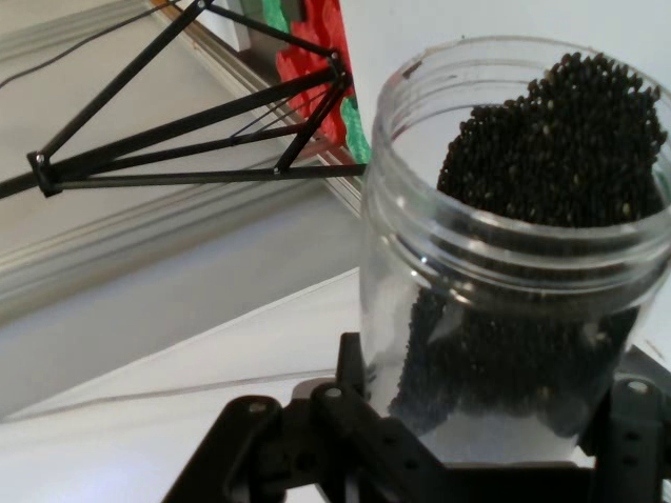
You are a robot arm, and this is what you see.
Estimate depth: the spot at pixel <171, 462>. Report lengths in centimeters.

76 cm.

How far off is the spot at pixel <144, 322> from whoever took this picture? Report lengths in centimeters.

98 cm.

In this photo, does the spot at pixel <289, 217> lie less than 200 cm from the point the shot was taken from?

Yes.

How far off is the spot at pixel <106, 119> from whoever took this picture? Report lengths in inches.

66 in.

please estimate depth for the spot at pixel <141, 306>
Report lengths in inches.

40 in.

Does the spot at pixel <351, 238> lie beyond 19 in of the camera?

Yes.

